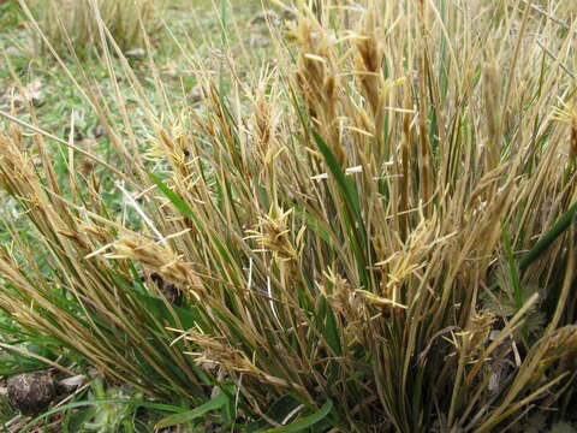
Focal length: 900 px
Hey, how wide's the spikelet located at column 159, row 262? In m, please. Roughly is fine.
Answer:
about 0.01 m
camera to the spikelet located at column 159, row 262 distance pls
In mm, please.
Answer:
about 268 mm
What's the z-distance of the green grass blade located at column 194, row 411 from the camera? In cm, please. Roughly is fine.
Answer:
about 35 cm
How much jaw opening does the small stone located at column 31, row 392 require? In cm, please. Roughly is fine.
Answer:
about 2 cm
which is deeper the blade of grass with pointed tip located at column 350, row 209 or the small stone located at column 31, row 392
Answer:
the small stone
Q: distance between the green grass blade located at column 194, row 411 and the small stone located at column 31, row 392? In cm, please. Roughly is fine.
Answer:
about 11 cm
